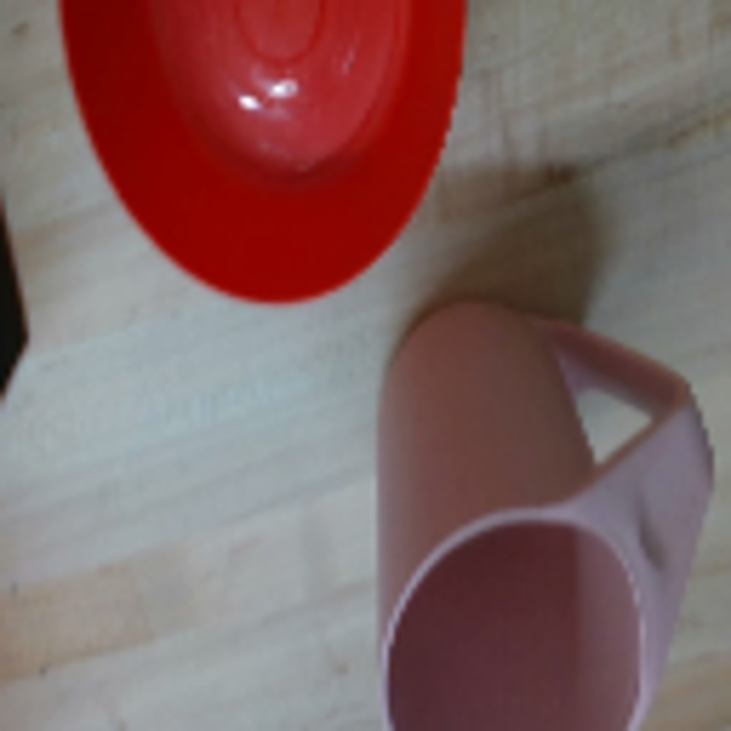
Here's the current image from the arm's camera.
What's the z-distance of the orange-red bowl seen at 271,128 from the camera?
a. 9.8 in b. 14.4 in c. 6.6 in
a. 9.8 in
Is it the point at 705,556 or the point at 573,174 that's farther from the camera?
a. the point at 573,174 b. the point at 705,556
b. the point at 705,556
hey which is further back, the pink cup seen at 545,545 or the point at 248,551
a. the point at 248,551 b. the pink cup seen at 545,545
a. the point at 248,551
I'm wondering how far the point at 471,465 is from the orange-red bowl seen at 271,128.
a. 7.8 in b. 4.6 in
b. 4.6 in
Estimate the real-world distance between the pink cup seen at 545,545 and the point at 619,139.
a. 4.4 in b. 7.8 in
a. 4.4 in
